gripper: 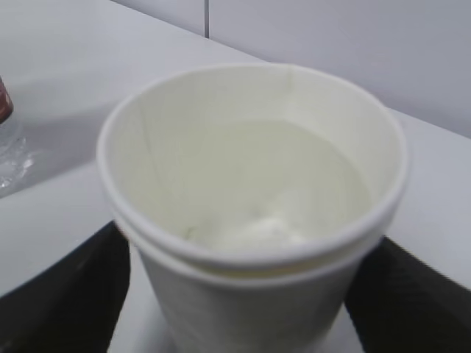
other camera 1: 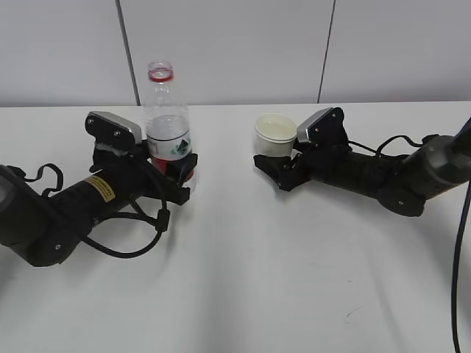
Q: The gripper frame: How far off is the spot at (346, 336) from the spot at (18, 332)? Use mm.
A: 110 mm
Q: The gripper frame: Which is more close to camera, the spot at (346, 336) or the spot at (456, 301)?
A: The spot at (456, 301)
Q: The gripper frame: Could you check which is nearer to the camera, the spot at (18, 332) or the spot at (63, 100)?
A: The spot at (18, 332)
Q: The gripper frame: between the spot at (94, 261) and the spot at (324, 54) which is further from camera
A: The spot at (324, 54)
